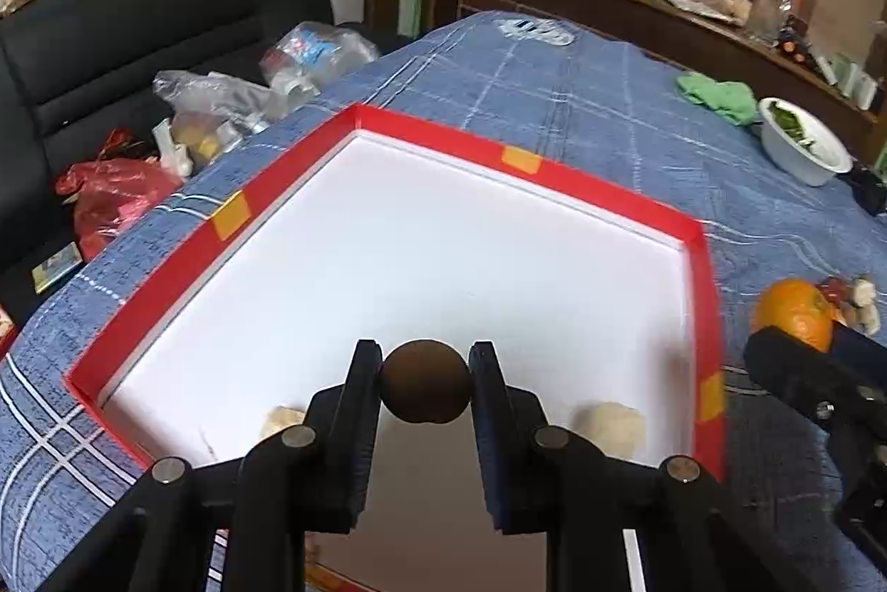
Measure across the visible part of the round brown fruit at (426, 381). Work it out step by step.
Actual size ≈ 2.2 cm
Opposite edges: (426, 339), (426, 423)
Apparent size = 423 − 339 = 84 px
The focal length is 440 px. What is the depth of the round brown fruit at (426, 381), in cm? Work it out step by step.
Distance from the camera = focal length × actual size / apparent size = 440 × 2.2 / 84 = 11.5 cm
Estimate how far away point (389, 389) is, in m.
0.106
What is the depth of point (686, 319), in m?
0.224
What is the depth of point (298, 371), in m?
0.182
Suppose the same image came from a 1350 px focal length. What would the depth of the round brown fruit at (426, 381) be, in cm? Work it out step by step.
Distance from the camera = focal length × actual size / apparent size = 1350 × 2.2 / 84 = 35.4 cm
